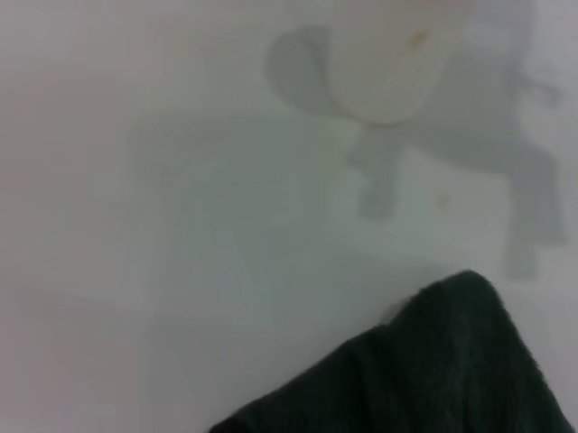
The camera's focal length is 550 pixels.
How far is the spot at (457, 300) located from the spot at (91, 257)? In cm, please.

Roughly 15.2 centimeters.

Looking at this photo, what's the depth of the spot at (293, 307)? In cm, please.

22.9 centimeters, roughly.

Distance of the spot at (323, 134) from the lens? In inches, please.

I'd say 11.2 inches.

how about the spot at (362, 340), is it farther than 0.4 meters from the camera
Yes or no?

no

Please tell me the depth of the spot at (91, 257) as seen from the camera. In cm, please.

Maybe 23.1 centimeters.

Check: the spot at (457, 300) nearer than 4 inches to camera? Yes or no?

no

